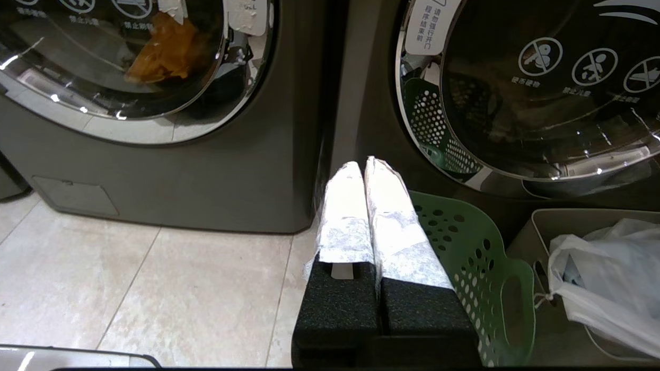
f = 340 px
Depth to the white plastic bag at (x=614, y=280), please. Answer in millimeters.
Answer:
In camera coordinates, the white plastic bag at (x=614, y=280) has a depth of 521 mm.
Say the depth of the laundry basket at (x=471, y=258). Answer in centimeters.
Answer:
The estimated depth of the laundry basket at (x=471, y=258) from the camera is 64.4 cm.
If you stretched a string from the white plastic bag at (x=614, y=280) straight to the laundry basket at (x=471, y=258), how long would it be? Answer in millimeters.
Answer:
A string stretched from the white plastic bag at (x=614, y=280) to the laundry basket at (x=471, y=258) would measure 213 mm.
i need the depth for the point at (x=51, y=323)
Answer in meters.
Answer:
The range from the camera to the point at (x=51, y=323) is 0.711 m.
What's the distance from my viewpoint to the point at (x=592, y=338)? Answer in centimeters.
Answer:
The estimated depth of the point at (x=592, y=338) from the camera is 51.3 cm.
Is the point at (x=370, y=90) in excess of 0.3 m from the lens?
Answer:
yes
